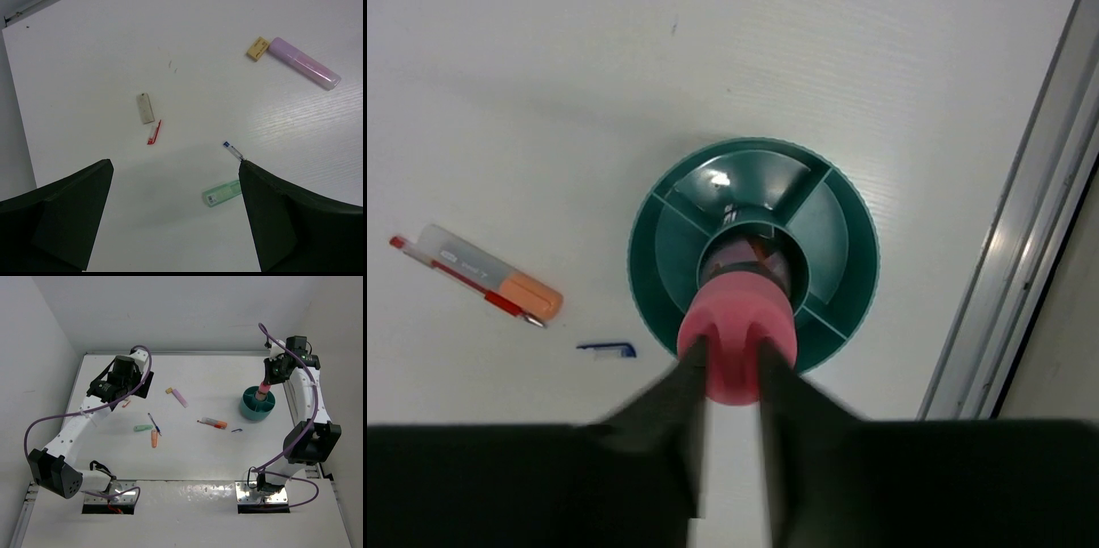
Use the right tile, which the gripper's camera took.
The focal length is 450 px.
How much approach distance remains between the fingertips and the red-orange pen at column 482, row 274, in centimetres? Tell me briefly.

Roughly 16.1 centimeters ahead of the tips.

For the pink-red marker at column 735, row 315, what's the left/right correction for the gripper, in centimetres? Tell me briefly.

About 0.1 centimeters right.

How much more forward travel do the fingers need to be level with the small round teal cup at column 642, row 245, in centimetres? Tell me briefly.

Roughly 11.7 centimeters.

